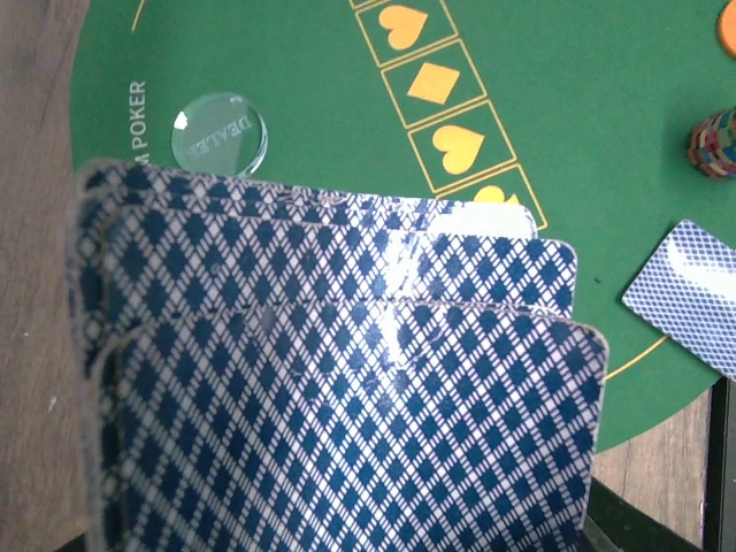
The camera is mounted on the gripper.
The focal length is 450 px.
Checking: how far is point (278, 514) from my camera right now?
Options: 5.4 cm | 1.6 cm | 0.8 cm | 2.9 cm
5.4 cm
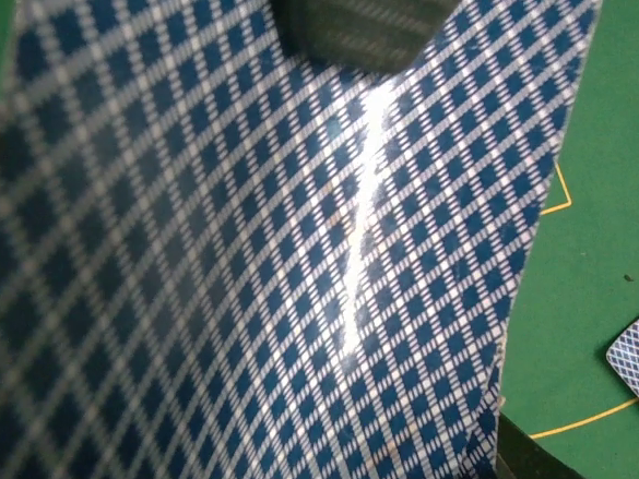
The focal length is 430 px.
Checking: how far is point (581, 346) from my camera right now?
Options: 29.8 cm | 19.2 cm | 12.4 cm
19.2 cm
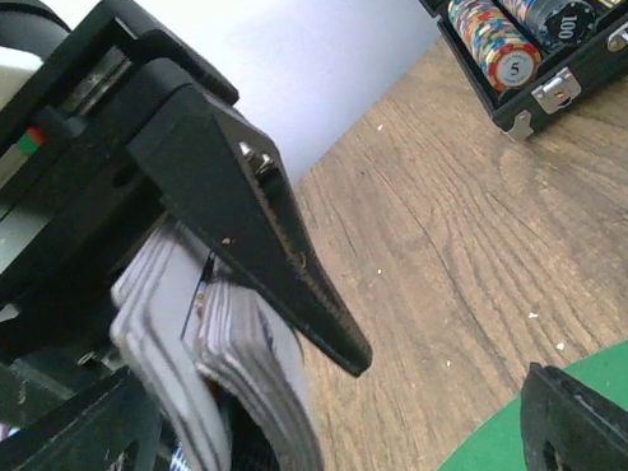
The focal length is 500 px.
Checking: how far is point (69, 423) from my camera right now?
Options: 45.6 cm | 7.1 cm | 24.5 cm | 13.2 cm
7.1 cm
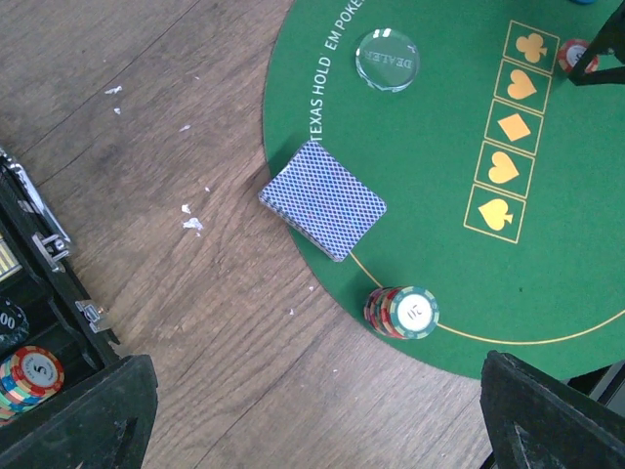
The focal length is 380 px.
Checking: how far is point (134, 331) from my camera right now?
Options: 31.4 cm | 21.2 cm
31.4 cm
